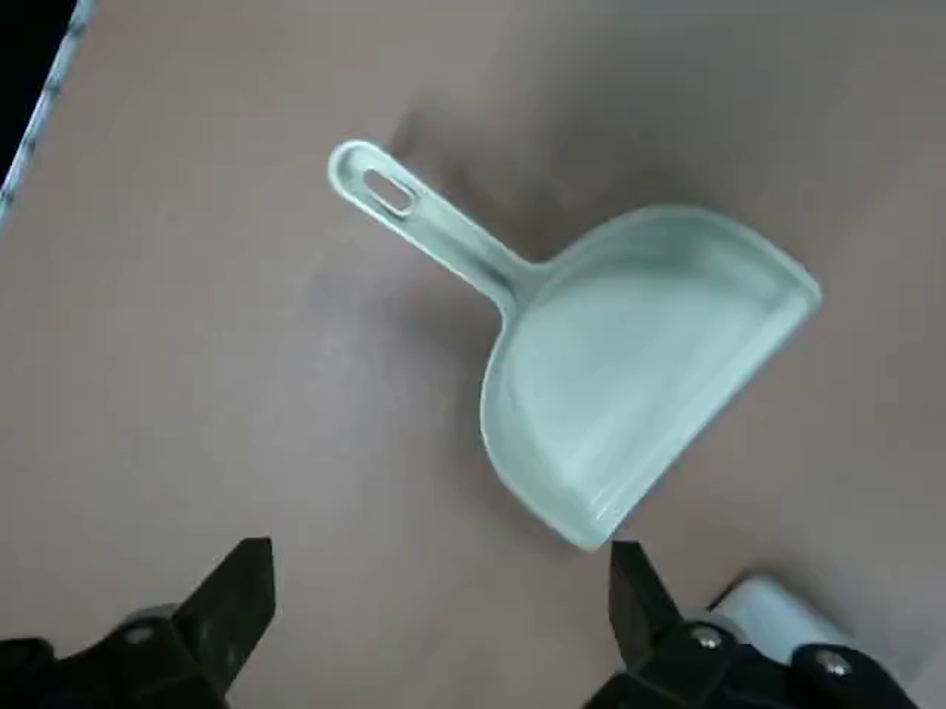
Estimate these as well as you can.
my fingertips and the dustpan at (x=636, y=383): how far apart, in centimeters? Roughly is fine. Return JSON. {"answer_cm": 28}
